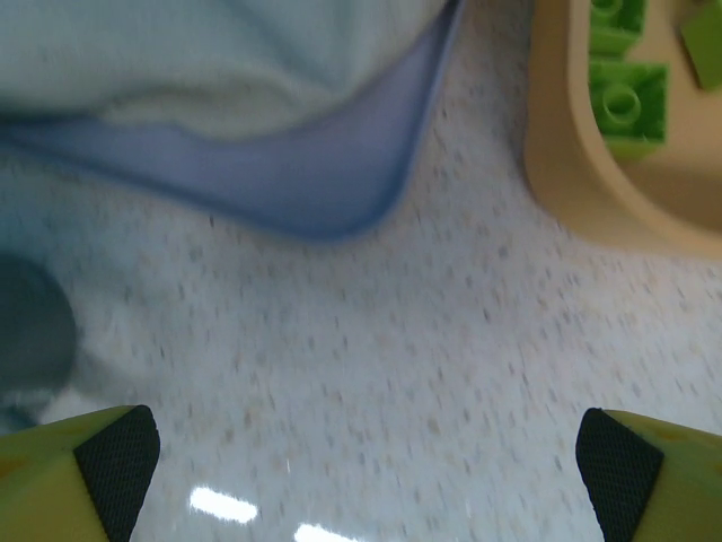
Prompt: Side of the lime green plastic brick at <627, 90> with respect to the end effector: left or right?
Response: right

Prompt: pointing at the lime green lego at <703, 28>: required horizontal and vertical move
Response: 5.2 inches right, 3.1 inches up

Prompt: From this vantage point, how far off is the lime green plastic brick at <627, 90>?
Response: around 6.3 inches

Prompt: Going 10 inches along the direction the fingers point: short of the lime green lego at <703, 28> still? True or false?
Response: false

